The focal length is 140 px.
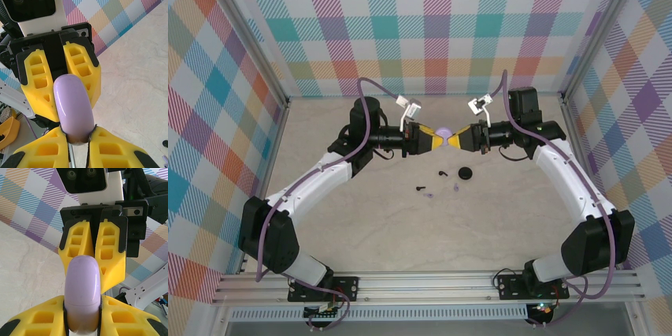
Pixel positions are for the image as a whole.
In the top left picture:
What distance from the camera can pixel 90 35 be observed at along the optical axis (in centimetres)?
16.7

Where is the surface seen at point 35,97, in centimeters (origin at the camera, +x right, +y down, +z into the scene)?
(-3.7, 1.0, 10.3)

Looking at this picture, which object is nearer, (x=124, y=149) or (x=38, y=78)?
(x=124, y=149)

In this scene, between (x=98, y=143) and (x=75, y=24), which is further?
(x=75, y=24)

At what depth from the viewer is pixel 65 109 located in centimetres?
7.6

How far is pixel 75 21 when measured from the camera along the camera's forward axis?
68.3 cm

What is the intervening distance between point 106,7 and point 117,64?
307mm

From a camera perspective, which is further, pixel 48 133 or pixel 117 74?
pixel 117 74

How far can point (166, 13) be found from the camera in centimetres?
60.6

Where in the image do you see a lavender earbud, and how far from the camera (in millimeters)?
[166,160], 316 millimeters

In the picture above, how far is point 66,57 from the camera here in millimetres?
124

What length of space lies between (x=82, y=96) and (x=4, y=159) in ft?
2.956

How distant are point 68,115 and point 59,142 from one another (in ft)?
0.047

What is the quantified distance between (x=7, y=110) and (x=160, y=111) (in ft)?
3.159

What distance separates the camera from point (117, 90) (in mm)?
526

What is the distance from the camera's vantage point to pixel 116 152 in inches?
2.77

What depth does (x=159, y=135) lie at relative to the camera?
35.4 centimetres

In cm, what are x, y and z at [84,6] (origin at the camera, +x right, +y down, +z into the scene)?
(0.1, -37.3, 65.6)
